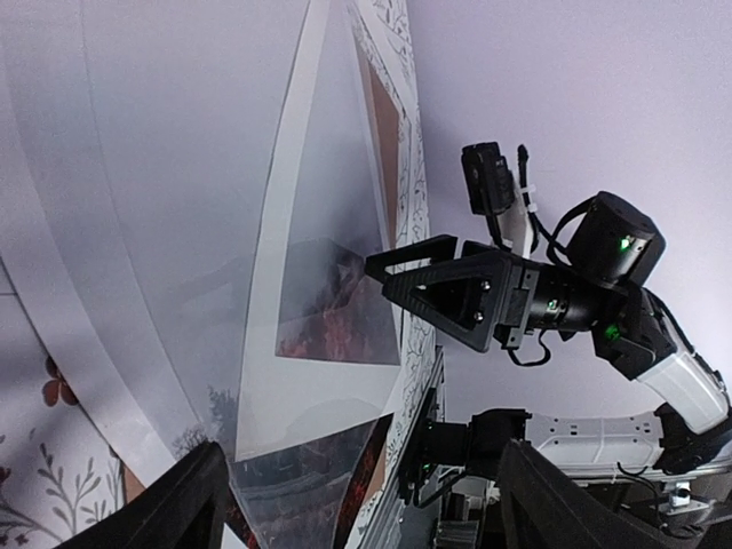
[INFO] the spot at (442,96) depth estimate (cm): 56.9
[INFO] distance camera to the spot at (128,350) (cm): 10.8
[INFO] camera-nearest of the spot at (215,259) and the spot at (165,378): spot at (165,378)
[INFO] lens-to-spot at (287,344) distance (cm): 20.1
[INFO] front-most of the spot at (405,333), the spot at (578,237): spot at (578,237)
